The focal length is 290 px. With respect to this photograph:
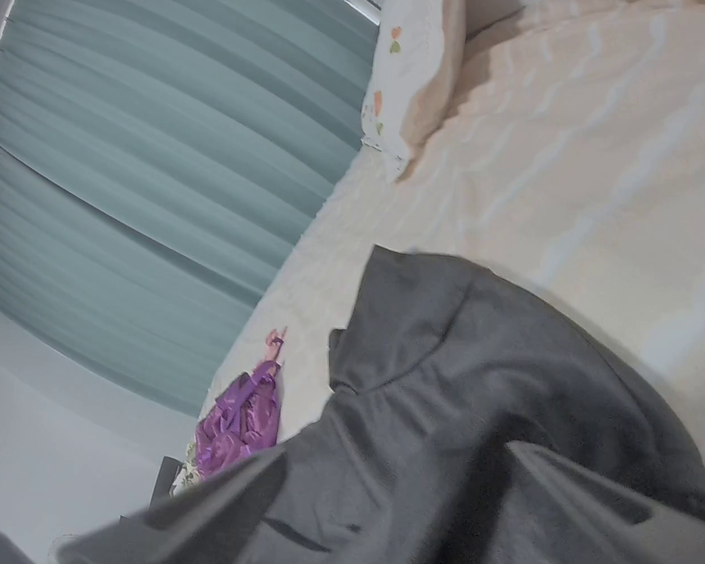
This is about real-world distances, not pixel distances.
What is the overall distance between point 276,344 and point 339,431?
38.4 cm

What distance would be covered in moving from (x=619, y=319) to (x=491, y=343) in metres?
0.062

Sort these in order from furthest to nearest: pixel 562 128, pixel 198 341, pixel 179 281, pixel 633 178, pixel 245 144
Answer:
1. pixel 198 341
2. pixel 179 281
3. pixel 245 144
4. pixel 562 128
5. pixel 633 178

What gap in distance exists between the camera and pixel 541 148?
0.190 meters

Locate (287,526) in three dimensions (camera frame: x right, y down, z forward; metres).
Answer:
(-0.067, 0.225, 0.218)

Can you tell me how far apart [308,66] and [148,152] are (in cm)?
91.6

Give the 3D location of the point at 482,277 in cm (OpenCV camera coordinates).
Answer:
(7.4, -0.3, 15.5)

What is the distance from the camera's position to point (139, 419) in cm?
223.0

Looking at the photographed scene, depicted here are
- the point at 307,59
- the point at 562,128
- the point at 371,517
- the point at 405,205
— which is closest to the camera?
the point at 371,517

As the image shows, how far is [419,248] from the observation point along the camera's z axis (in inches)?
10.86

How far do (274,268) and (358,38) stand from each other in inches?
50.04

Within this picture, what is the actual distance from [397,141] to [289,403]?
16.12 inches

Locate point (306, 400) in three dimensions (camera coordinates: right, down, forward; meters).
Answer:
(-0.056, 0.138, 0.326)

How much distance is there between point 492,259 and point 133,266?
6.914 ft

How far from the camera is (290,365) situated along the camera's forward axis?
44.5 cm

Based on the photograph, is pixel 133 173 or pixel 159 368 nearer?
pixel 133 173

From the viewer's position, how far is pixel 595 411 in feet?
0.250

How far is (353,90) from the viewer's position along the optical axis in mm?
1237

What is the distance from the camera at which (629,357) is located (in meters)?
0.081

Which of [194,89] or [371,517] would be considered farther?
[194,89]

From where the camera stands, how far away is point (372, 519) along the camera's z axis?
0.146m

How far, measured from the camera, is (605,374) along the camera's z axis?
76 millimetres

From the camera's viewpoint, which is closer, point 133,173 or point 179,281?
point 133,173
